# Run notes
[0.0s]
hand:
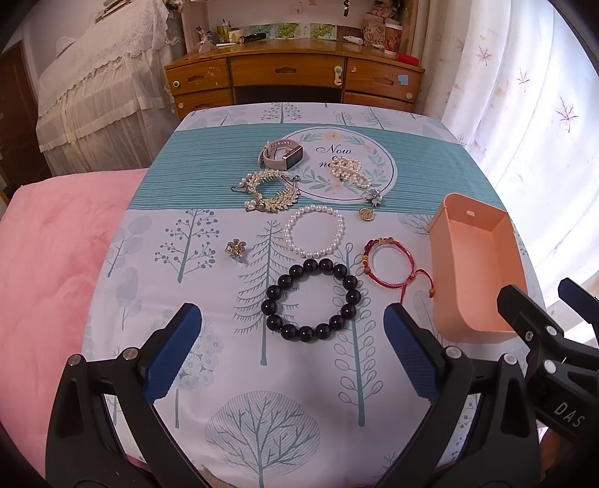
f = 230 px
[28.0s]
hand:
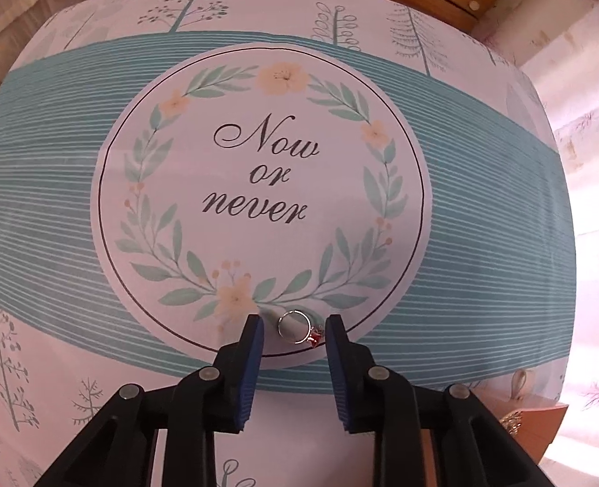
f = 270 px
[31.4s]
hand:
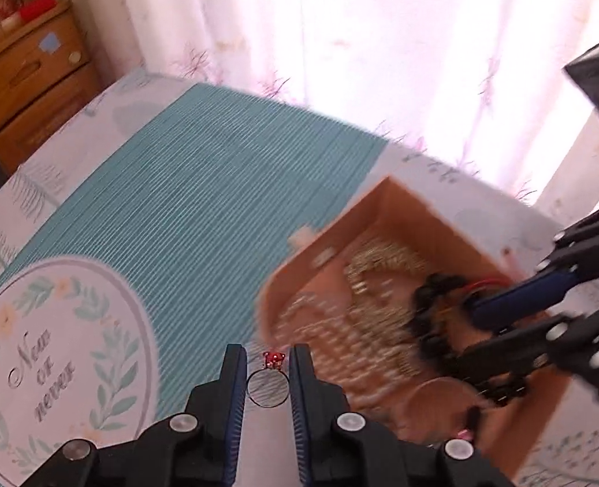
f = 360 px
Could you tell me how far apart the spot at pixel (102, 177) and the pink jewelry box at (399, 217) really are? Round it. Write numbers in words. Twenty-seven centimetres.
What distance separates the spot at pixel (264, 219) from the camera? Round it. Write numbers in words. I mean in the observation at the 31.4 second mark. Twenty-seven centimetres.
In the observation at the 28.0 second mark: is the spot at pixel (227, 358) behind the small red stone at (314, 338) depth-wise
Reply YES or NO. NO.
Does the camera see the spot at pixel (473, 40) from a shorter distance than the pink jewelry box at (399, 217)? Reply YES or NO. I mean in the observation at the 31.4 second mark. NO.
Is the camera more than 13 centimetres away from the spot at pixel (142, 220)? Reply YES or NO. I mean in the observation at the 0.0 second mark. YES.
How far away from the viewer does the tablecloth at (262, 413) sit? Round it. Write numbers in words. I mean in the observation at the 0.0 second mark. Sixteen centimetres.
